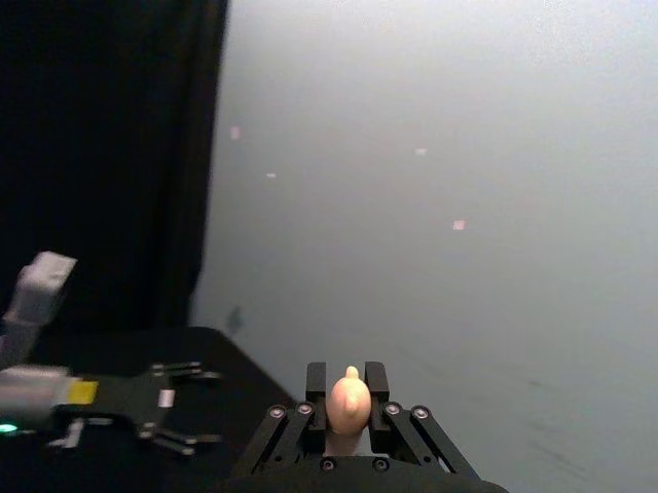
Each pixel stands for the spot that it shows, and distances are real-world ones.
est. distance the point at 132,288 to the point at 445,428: 0.84 m
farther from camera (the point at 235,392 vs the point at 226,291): the point at 226,291
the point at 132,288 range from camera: 1.02 m
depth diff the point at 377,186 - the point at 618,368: 0.23 m
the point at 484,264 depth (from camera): 0.46 m
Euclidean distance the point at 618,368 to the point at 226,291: 0.75 m
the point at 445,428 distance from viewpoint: 0.49 m
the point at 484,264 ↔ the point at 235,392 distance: 0.46 m
